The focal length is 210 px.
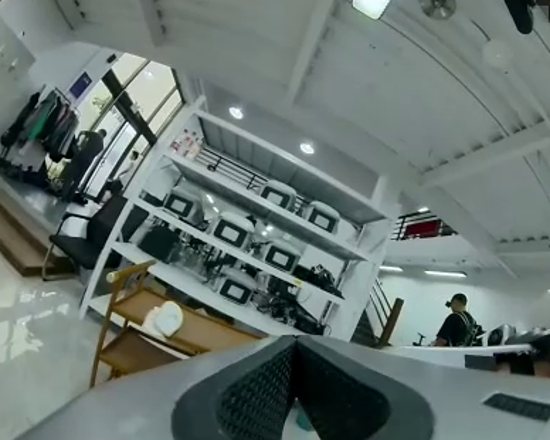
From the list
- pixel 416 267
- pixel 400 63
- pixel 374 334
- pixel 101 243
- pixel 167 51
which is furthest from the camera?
pixel 416 267

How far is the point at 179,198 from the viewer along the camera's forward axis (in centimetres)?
172.6

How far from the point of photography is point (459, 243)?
3.488 meters

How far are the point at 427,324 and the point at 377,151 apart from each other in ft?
14.558

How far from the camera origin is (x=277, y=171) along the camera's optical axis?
6.719ft

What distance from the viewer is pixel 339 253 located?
2072mm

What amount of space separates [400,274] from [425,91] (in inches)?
222.61

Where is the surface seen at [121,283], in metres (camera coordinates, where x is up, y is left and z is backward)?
(-0.211, 0.537, -0.648)

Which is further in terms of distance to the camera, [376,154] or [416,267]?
[416,267]

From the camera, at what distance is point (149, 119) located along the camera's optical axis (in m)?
5.896

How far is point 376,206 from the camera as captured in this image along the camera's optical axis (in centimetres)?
172.8

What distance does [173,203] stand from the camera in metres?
1.715

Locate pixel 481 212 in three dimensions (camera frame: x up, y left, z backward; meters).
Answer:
(0.157, -2.940, -2.312)

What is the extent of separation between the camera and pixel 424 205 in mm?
2520

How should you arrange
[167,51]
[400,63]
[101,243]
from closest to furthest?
[400,63]
[101,243]
[167,51]

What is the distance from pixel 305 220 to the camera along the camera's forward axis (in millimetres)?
1603

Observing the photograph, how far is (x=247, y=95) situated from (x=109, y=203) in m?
1.889

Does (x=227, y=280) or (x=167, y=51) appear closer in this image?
(x=227, y=280)

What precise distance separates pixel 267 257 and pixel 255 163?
98.0 centimetres

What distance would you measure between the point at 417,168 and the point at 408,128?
0.677 meters

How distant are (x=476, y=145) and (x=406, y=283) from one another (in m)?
4.913

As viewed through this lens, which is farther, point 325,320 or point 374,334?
point 374,334

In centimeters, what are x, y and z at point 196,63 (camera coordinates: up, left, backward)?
(194.2, 99.3, -229.9)
